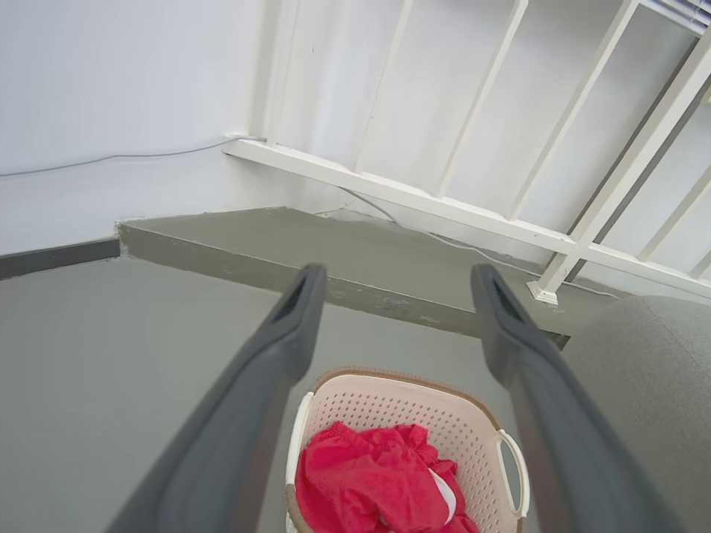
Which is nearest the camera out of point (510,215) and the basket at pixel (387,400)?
The basket at pixel (387,400)

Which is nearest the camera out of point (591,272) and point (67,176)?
Point (67,176)

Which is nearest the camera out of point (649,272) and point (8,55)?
Point (8,55)

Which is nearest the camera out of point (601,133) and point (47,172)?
Point (47,172)

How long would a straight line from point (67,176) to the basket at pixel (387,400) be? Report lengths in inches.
24.4 in

